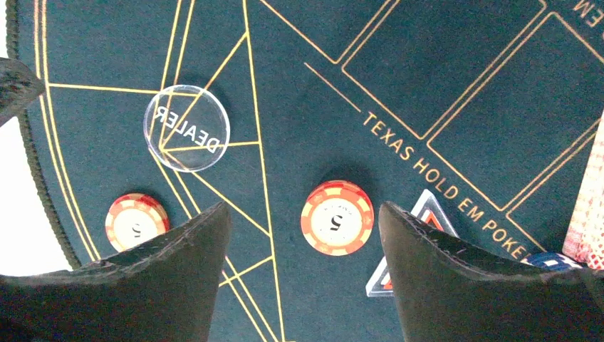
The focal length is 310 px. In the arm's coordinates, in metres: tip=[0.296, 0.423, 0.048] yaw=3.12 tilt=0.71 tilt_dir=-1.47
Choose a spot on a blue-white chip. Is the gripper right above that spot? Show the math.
Blue-white chip: at (552, 261)
Where the gripper would land: (307, 196)
Gap right in the image: about 0.135 m
Gap up in the image: about -0.036 m
Image right, in the arm's axes = (cos(yaw), sin(yaw)) = (cos(3.12), sin(3.12)) = (-1.000, 0.022)
Image up, in the arm's axes = (-sin(yaw), cos(yaw)) = (-0.022, -1.000)
Move = gap right * image right + gap up * image up = 0.135 * (-1.000, 0.022) + (-0.036) * (-0.022, -1.000) = (-0.134, 0.039) m
New position = tip + move = (0.296, 0.423) + (-0.134, 0.039) = (0.162, 0.462) m
Distance to move = sqrt((-0.134)^2 + 0.039^2) = 0.140 m
Lined up (within 0.02 m)? 0.140 >= 0.02, so no
